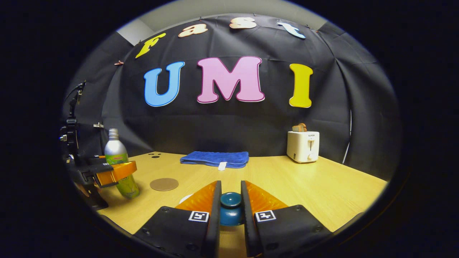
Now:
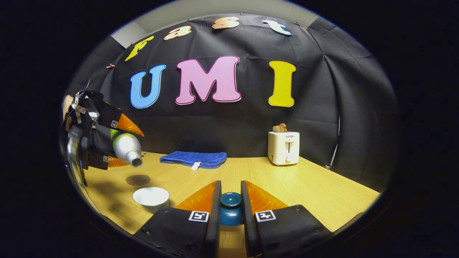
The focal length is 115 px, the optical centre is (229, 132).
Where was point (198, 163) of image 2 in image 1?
[224, 163]
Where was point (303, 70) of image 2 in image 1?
[318, 73]
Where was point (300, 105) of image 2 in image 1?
[316, 106]
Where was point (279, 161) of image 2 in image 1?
[302, 159]
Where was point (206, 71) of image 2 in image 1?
[229, 70]
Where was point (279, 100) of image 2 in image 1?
[299, 101]
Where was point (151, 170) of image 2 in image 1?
[174, 172]
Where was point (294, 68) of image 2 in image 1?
[311, 71]
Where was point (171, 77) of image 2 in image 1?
[191, 75]
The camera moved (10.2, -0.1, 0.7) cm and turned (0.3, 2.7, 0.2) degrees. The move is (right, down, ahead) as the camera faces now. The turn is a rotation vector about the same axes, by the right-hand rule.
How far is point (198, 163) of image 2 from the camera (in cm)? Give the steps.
Same point in image 1: (224, 163)
Lens distortion: too large to triangulate
Depth ≈ 53.8 cm
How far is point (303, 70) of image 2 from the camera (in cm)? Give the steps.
Same point in image 1: (318, 73)
Lens distortion: too large to triangulate
Depth ≈ 50.1 cm
